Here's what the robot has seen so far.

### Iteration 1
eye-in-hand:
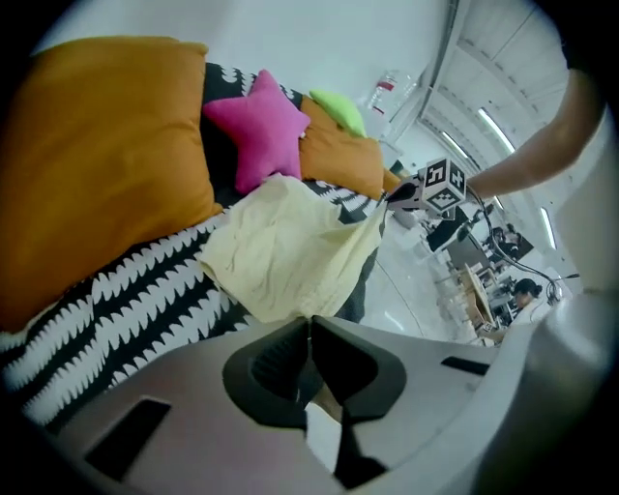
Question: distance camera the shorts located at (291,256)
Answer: approximately 26.5 cm

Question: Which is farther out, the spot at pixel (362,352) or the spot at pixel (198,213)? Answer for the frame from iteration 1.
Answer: the spot at pixel (198,213)


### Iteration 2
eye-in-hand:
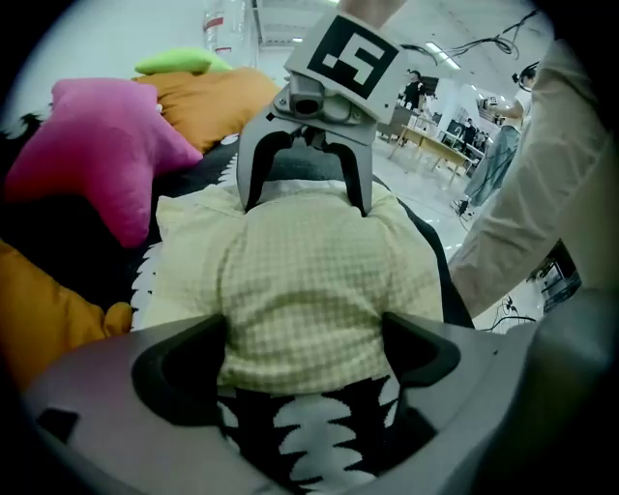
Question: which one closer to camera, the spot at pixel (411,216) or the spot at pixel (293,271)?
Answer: the spot at pixel (293,271)

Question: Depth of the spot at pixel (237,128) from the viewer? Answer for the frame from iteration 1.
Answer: approximately 28.1 cm

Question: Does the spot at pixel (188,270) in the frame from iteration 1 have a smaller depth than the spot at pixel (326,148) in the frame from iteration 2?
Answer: nope


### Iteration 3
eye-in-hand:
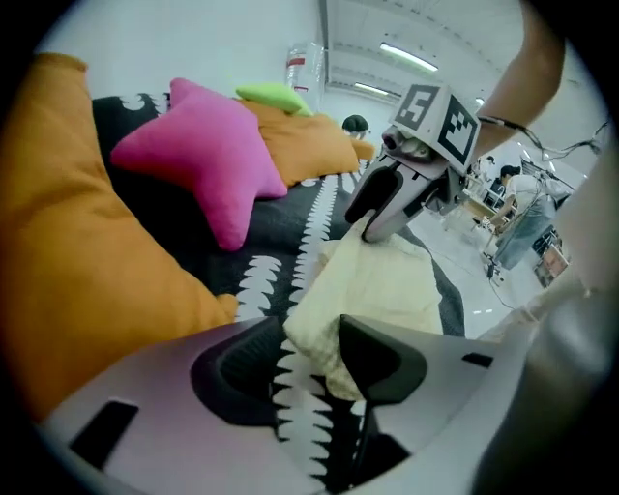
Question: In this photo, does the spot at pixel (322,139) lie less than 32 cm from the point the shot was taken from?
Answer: nope

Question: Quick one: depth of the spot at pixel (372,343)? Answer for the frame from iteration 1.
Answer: approximately 6.6 cm

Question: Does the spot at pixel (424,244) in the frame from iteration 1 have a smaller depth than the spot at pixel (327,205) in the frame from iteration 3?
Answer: nope

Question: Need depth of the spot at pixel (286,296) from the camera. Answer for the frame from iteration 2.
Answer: approximately 7.6 cm

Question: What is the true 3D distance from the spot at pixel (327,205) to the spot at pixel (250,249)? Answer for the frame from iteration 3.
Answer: approximately 21.2 cm

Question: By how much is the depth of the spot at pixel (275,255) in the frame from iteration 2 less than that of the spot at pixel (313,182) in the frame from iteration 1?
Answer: 44.0 cm

